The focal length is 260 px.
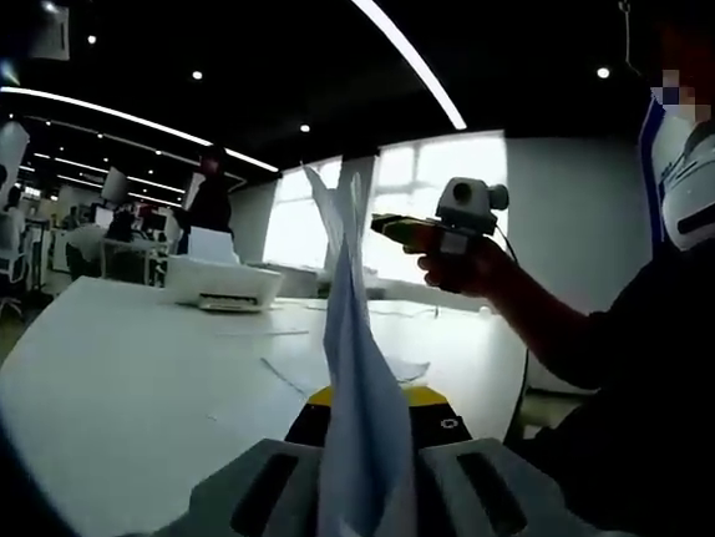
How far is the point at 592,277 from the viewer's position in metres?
1.695

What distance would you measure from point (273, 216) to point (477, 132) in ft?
12.560

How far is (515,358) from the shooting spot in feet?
2.077

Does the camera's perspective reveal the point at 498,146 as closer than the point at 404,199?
Yes

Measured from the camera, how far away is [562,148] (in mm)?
1929

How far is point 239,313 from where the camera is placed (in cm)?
82.2

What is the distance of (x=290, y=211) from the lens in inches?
176.89

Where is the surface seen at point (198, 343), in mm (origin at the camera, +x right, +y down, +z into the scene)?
(-325, 155, 451)

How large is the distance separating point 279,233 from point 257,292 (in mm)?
3856

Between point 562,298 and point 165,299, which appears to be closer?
point 165,299

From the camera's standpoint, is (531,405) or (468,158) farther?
(468,158)

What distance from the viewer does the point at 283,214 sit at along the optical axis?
462.0cm

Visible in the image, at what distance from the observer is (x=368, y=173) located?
3.469 m

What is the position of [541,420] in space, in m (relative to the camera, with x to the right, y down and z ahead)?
(1.430, 1.234, 1.439)

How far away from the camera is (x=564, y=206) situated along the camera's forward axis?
1920 mm

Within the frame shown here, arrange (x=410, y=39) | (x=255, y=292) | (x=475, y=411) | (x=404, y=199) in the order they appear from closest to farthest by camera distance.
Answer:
(x=475, y=411), (x=255, y=292), (x=410, y=39), (x=404, y=199)

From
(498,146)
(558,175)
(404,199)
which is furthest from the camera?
(404,199)

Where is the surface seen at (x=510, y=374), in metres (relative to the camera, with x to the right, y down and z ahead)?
(0.345, 0.248, 0.494)

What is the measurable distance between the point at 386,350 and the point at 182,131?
413.0cm

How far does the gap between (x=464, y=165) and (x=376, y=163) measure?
124.5 centimetres

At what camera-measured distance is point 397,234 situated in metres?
0.246

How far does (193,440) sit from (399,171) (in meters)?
3.431

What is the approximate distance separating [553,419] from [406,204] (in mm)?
2804
